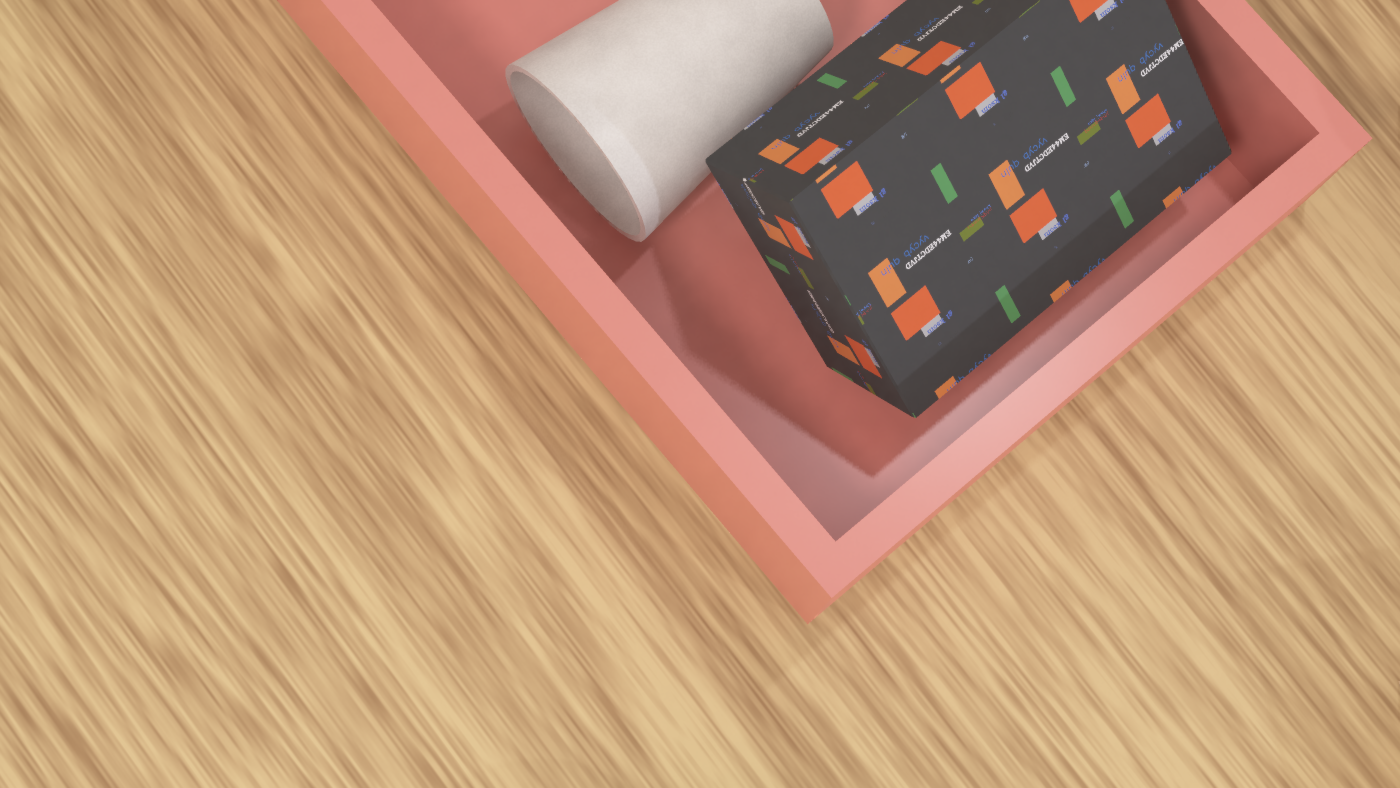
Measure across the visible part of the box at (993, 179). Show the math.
Actual size ≈ 11.8 cm
Opposite edges: (873, 27), (1075, 283)
Apparent size = √((1075 − 873)² + (283 − 27)²) = 326 px
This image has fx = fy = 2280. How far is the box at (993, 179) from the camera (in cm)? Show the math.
Depth = focal length × actual size ÷ apparent size = 2280 × 11.8 ÷ 326 = 82.5 cm
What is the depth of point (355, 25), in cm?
80.7
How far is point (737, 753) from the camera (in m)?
0.835
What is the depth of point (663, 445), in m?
0.843
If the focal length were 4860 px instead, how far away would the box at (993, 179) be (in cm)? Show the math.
Depth = focal length × actual size ÷ apparent size = 4860 × 11.8 ÷ 326 = 175.9 cm
